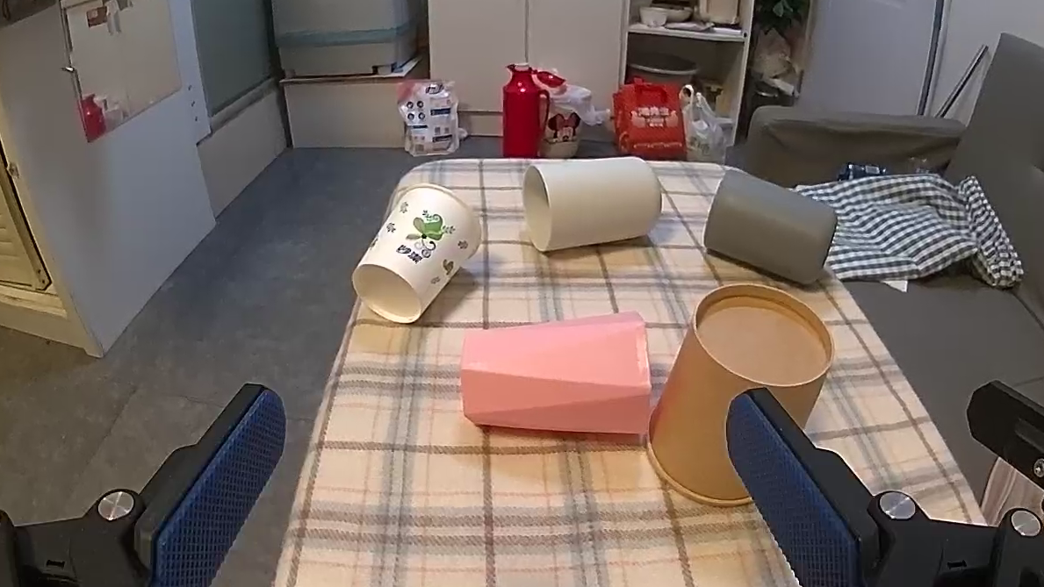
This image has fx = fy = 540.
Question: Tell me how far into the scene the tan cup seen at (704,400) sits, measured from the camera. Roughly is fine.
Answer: 9 in

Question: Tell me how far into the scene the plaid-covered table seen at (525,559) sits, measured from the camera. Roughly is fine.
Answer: 9 in

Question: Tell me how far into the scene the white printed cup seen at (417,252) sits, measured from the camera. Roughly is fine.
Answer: 14 in

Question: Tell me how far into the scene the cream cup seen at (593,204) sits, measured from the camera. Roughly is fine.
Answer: 16 in

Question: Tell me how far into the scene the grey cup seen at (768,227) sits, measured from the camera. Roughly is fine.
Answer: 16 in

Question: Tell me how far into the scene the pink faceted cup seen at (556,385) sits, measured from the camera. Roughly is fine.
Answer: 10 in

